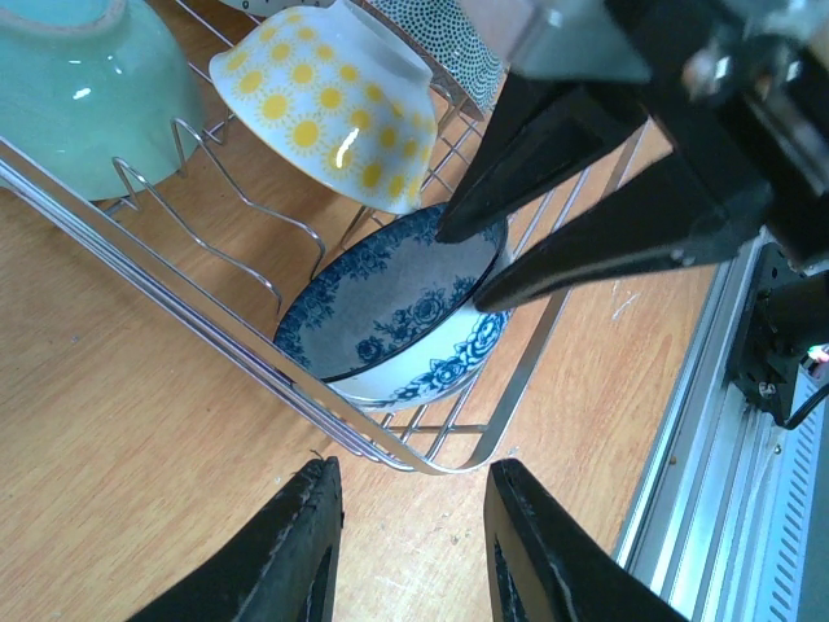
How far is the yellow-patterned bowl at x=320, y=80 beyond where the jaws currently end, along the gripper axis (m)?
0.152

Up or down, and how much, to bring the fingers in line with the yellow-patterned bowl at x=320, y=80 in the wrist camera picture (m)?
up by 0.065

my fingertips and the celadon bowl at x=96, y=80, less than 0.5m apart? (Y/N)
Y

The blue floral bowl at x=386, y=327, relative to the gripper: left side or right side?
left

How far to go forward till I'm level with the blue floral bowl at x=386, y=327 (m)?
0.159

Does the yellow-patterned bowl at x=320, y=80 lie left or right of the jaws?
left

